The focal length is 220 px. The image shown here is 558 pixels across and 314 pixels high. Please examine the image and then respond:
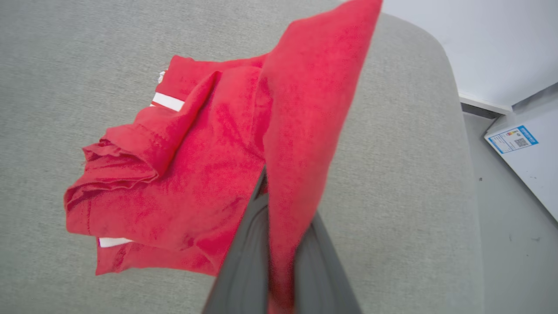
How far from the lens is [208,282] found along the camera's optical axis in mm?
181

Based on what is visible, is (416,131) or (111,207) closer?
(111,207)

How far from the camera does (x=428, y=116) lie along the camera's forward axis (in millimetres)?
277

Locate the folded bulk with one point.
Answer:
(174,174)

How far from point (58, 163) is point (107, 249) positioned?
0.312ft

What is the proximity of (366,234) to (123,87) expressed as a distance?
11.38 inches

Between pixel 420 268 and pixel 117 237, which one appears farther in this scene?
pixel 420 268

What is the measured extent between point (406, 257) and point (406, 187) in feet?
0.24

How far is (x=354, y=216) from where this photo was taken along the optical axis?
0.694 feet

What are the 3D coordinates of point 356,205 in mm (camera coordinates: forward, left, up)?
(215, -81, -53)

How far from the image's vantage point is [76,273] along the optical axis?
6.67 inches

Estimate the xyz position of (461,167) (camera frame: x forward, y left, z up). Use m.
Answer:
(0.261, -0.234, -0.018)

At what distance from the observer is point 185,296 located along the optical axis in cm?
17.6

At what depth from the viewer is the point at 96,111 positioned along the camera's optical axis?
20.3 cm

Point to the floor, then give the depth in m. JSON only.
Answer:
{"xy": [501, 244], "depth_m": 0.624}

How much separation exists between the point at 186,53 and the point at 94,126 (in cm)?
12.2

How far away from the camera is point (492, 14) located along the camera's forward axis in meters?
0.45

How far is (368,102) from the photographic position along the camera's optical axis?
26.1cm

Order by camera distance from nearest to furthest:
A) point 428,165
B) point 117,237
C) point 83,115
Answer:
1. point 117,237
2. point 83,115
3. point 428,165
